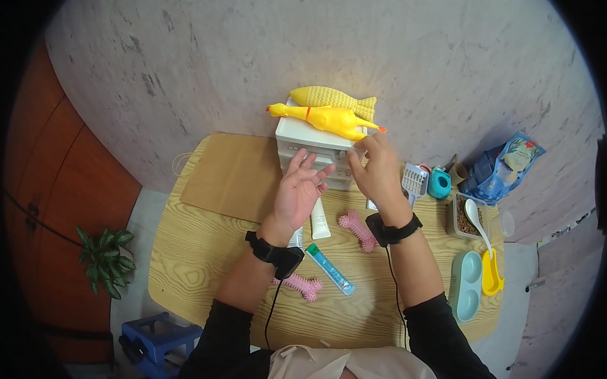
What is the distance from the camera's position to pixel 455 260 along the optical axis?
42.5 cm

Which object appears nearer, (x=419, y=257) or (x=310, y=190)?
(x=419, y=257)

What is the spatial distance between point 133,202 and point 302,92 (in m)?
1.81

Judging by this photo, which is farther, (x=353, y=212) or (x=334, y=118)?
(x=353, y=212)

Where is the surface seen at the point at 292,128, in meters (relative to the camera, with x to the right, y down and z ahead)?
(-0.023, -0.128, 0.403)

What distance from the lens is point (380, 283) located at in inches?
16.78

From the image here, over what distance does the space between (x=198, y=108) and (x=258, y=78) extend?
10.14 inches

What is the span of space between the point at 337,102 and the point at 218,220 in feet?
1.40

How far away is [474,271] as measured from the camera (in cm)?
37.5

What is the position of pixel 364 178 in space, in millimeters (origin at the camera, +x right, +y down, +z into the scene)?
(104, -18, 328)

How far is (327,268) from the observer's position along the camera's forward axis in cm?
44.8

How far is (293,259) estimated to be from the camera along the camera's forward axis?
0.33m

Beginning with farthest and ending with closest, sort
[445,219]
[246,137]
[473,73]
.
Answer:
[246,137]
[445,219]
[473,73]

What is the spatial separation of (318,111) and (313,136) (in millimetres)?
54

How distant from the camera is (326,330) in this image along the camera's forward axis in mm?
381

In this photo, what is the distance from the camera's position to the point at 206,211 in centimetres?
50.7

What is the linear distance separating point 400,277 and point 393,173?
19.4cm

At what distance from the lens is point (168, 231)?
487mm

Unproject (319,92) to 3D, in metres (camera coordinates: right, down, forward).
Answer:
(0.035, -0.212, 0.398)

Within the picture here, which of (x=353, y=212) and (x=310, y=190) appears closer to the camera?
(x=310, y=190)

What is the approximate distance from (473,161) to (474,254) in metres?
0.30

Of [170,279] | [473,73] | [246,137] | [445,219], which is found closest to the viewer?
[473,73]

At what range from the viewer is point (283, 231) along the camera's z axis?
0.35 metres
